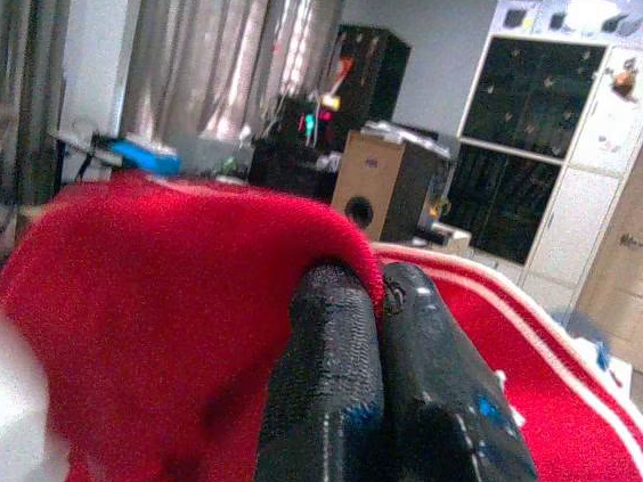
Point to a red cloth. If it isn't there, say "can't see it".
column 152, row 308
